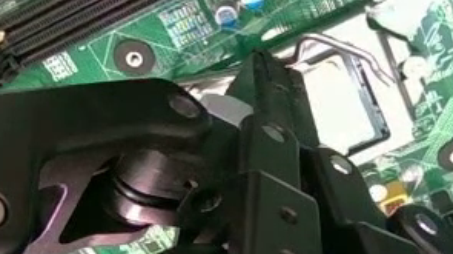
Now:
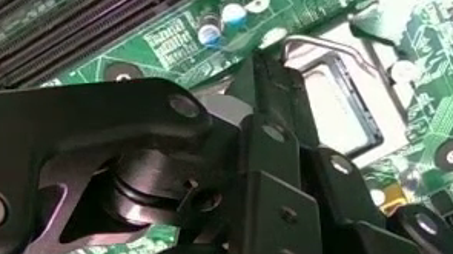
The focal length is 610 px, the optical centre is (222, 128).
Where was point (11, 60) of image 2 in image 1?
[21, 29]
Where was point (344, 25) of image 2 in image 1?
[360, 17]
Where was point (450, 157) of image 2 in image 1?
out of view
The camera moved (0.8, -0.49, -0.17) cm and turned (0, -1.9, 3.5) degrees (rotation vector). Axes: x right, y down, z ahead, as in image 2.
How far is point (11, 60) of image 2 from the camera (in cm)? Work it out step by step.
Same point in image 1: (21, 29)
Lens distortion: small
Corrected for the turn = (21, 29) rotated by (0, 1.9, -3.5) degrees = (38, 42)
Disparity in x = 38 - 11 = 27 px
Pixels from centre = 38 - 222 = -184 px
Depth = (focal length * move right - pixels from centre * move ahead) / disparity = (610 * 0.8 - (-184) * (-0.17)) / 27 = (488 - 31.28) / 27 = 456.72 / 27 = 16.9 cm
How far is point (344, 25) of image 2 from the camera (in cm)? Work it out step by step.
Same point in image 1: (360, 17)
Lens distortion: small
Corrected for the turn = (360, 17) rotated by (0, 1.9, -3.5) degrees = (374, 7)
Disparity in x = 374 - 344 = 30 px
Pixels from centre = 374 - 222 = 152 px
Depth = (focal length * move right - pixels from centre * move ahead) / disparity = (610 * 0.8 - 152 * (-0.17)) / 30 = (488 - (-25.84)) / 30 = 513.84 / 30 = 17.1 cm
